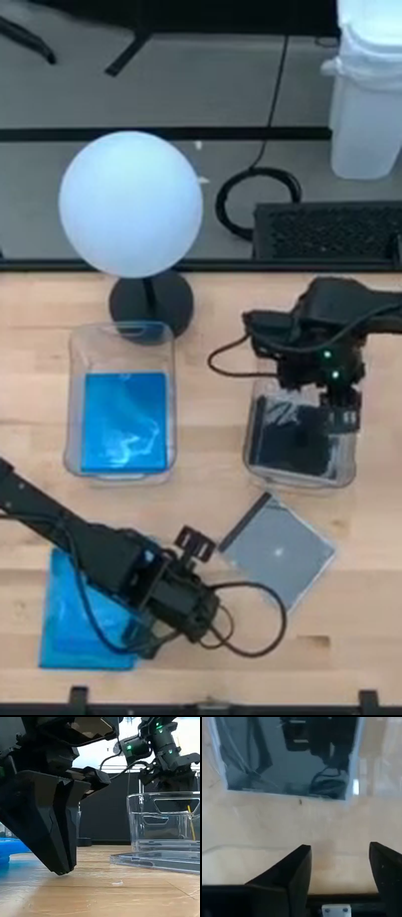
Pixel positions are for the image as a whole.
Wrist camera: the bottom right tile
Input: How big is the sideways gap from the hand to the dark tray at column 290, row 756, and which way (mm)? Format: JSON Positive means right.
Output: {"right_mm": -45}
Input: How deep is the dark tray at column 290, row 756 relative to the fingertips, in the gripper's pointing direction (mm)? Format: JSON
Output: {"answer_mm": 96}
